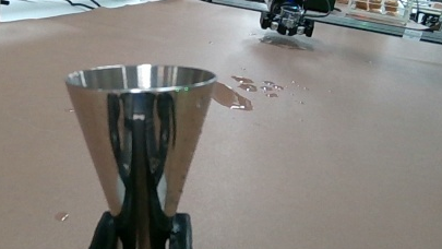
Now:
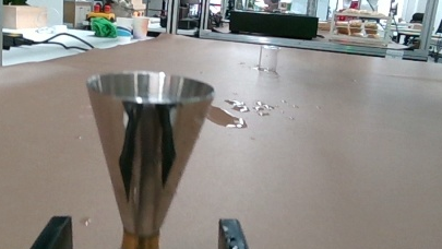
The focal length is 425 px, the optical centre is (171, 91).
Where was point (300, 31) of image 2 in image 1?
[317, 2]
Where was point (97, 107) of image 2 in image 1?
moved
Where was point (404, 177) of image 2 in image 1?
[418, 182]
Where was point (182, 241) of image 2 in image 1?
out of view
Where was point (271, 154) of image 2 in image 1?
[275, 144]
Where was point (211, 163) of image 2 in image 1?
[209, 151]
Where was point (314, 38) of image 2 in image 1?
[331, 11]
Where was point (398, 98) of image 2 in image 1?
[416, 86]
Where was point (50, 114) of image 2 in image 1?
[43, 80]
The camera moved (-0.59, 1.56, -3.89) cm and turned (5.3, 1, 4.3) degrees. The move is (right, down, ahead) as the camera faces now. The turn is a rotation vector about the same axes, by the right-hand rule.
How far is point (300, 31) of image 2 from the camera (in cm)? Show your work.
In image 1: (317, 2)
Lens distortion: small
Corrected for the turn = (317, 2) rotated by (-5.3, -1, -4.3) degrees = (301, 33)
Parallax in y = 33 - 31 = 2 px, too small to triangulate
Depth ≈ 231.9 cm
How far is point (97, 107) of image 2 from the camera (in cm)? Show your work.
In image 1: it moved, so can't triangulate
Depth ≈ 14.7 cm
